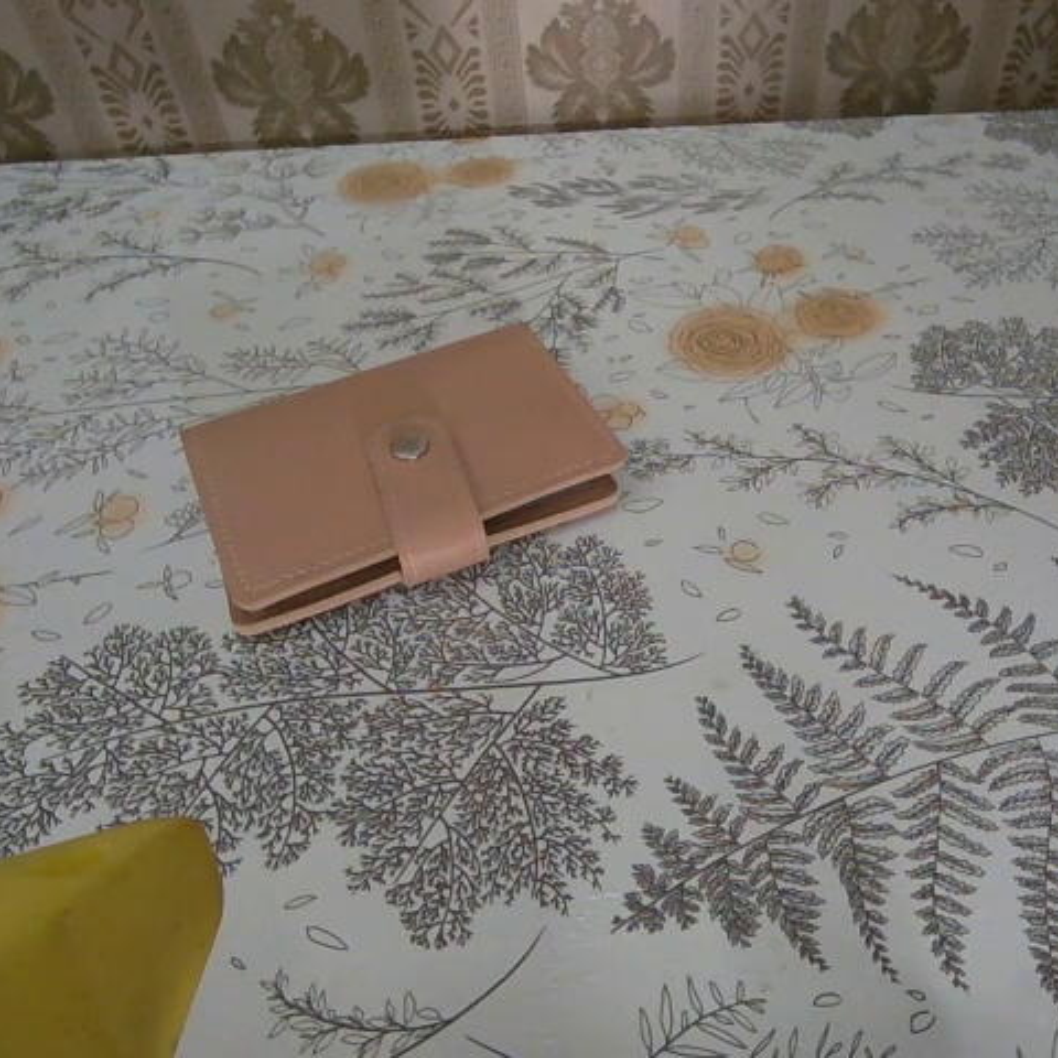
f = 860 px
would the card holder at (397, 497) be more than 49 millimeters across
yep
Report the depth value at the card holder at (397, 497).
about 8.4 inches
